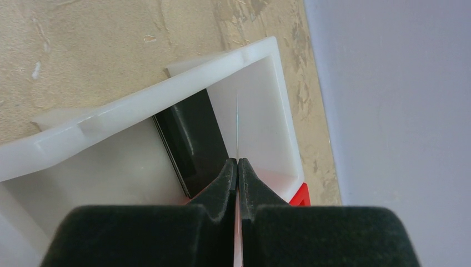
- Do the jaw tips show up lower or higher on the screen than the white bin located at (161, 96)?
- Lower.
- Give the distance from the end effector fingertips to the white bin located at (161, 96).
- 2.6 inches.
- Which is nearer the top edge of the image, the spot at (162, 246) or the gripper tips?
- The gripper tips.
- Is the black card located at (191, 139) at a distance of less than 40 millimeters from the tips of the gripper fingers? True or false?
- False.
